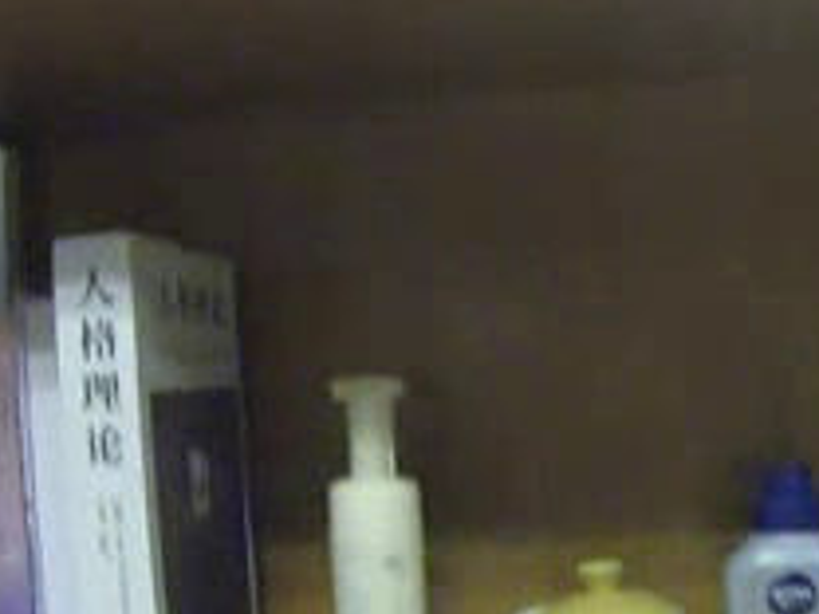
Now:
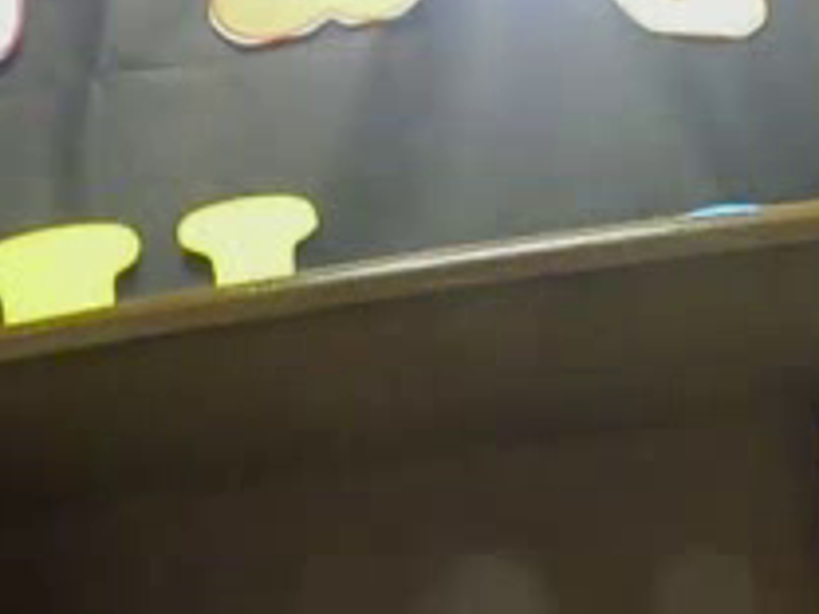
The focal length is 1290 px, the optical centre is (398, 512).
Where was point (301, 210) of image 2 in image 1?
out of view
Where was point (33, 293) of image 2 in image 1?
out of view
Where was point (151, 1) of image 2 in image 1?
out of view
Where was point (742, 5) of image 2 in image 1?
out of view
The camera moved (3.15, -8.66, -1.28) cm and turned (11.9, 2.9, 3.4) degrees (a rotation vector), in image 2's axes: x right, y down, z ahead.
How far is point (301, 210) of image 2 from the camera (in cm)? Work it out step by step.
Same point in image 1: out of view, so can't triangulate
Estimated depth ≈ 124.7 cm
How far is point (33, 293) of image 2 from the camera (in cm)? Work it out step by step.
Same point in image 1: out of view, so can't triangulate
Estimated depth ≈ 121.6 cm
